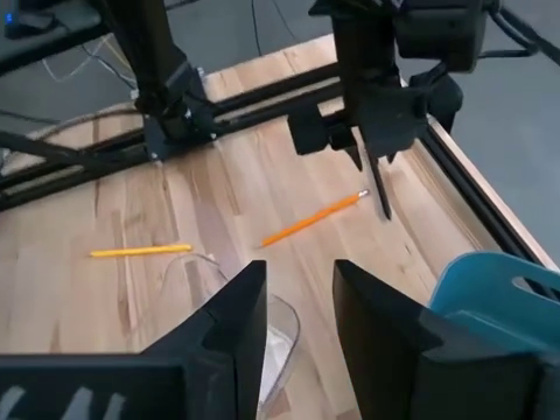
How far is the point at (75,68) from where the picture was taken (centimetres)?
230.9
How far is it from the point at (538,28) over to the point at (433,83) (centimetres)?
228.3
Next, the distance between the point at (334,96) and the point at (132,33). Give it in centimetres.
35.7
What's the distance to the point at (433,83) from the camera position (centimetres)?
39.8
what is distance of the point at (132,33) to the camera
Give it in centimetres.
48.1
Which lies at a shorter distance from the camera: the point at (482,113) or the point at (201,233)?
point at (201,233)
